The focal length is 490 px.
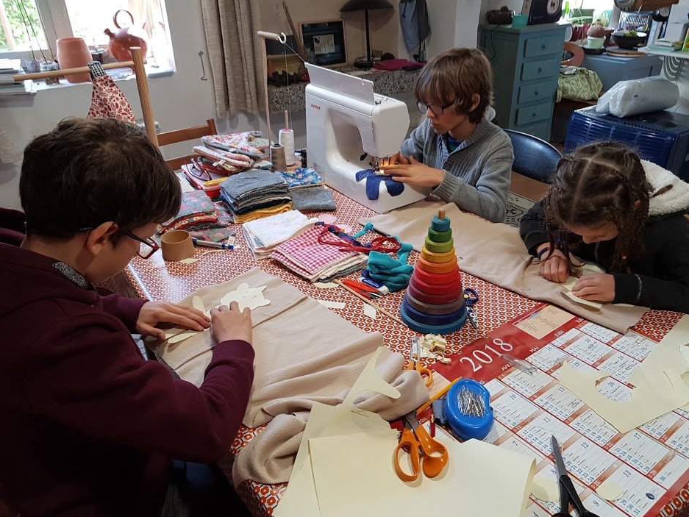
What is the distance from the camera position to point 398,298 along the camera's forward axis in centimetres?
130

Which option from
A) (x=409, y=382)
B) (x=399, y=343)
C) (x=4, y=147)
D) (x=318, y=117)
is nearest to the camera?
(x=409, y=382)

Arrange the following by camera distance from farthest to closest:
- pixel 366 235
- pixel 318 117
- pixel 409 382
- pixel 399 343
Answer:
pixel 318 117, pixel 366 235, pixel 399 343, pixel 409 382

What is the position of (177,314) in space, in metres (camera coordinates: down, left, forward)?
(0.13, 0.40, 1.16)

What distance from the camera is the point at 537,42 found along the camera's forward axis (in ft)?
13.7

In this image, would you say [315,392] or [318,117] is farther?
[318,117]

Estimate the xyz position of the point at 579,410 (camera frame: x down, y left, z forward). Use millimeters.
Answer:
(295, -455, 946)

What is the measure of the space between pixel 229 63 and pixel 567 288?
2.83m

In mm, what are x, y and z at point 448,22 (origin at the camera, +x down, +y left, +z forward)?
(-1847, -812, 3824)

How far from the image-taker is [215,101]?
350 centimetres

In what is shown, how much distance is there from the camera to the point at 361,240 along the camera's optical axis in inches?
61.9

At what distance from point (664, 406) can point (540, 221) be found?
0.72m

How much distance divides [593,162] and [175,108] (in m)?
2.89

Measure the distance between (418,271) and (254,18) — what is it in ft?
9.12

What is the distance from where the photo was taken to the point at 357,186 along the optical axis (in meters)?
1.82

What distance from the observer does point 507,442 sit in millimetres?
881

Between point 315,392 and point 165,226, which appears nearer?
point 315,392

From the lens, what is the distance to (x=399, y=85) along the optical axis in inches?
151

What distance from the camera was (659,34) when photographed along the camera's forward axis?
389cm

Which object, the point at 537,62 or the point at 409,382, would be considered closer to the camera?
the point at 409,382

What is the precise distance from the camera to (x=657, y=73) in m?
5.04

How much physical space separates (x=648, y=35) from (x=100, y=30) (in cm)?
494

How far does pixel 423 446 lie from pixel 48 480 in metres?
0.64
